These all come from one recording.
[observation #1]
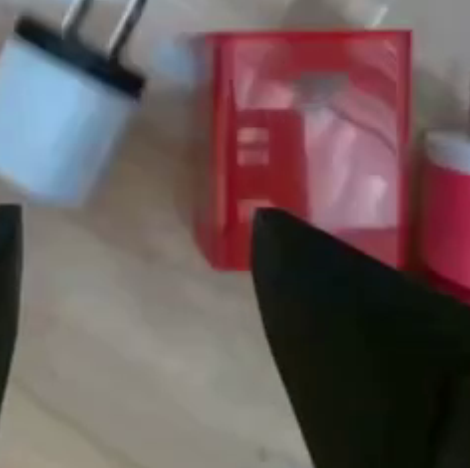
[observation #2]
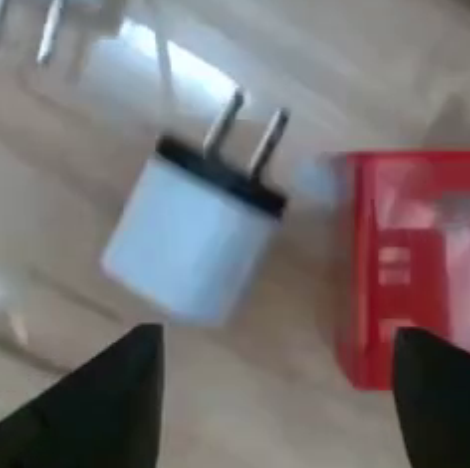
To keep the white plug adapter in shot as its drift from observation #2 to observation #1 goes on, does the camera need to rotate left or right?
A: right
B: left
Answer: B
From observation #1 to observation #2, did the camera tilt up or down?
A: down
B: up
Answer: B
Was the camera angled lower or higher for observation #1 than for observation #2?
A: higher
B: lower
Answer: B
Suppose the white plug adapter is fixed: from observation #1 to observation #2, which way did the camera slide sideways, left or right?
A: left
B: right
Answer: A
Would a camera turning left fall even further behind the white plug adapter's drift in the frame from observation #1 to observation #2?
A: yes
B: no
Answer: A
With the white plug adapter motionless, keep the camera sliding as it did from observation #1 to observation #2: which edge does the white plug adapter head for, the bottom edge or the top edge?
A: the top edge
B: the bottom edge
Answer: B
